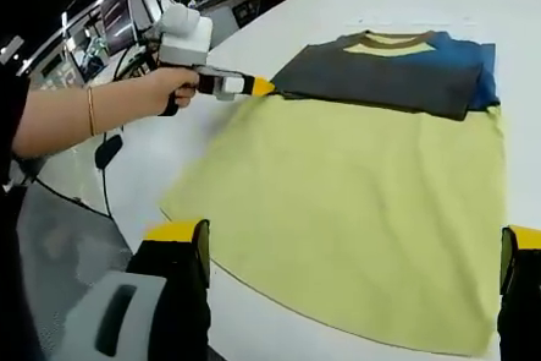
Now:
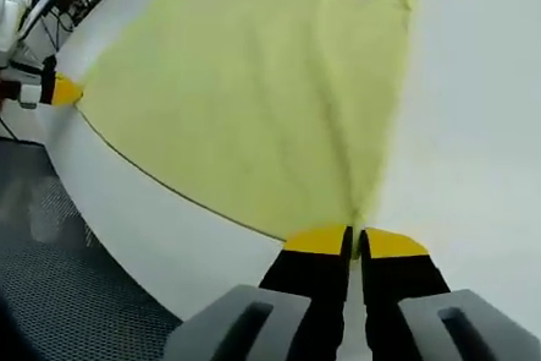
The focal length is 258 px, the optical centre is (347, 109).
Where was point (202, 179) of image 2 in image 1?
[293, 277]
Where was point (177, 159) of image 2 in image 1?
[271, 260]
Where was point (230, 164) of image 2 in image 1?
[317, 268]
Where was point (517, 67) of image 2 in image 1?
out of view
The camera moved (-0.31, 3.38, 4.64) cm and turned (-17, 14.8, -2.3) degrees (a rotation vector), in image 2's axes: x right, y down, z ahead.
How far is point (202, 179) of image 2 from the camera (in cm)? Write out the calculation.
In image 1: (293, 277)
Lens distortion: too large to triangulate
Depth by eye ≈ 13.6 cm
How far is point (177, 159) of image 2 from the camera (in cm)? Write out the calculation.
In image 1: (271, 260)
Lens distortion: too large to triangulate
Depth by eye ≈ 14.3 cm
